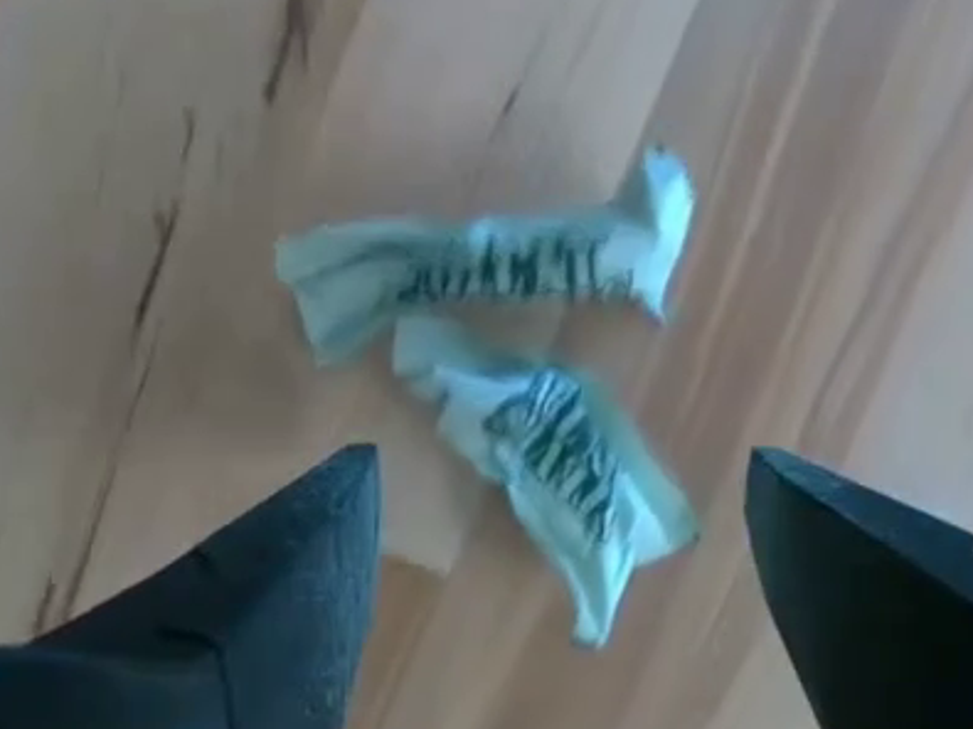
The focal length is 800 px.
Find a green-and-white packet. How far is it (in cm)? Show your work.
Location: (530, 422)
Endpoints: (499, 482), (616, 404)
Apparent span = √((616 − 499)² + (482 − 404)²) = 141 px
Actual span ≈ 2.1 cm
Depth = focal length × actual span ÷ apparent span = 800 × 2.1 ÷ 141 = 11.9 cm
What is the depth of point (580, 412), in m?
0.119
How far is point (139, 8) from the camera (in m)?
0.110
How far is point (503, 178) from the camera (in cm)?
11.9
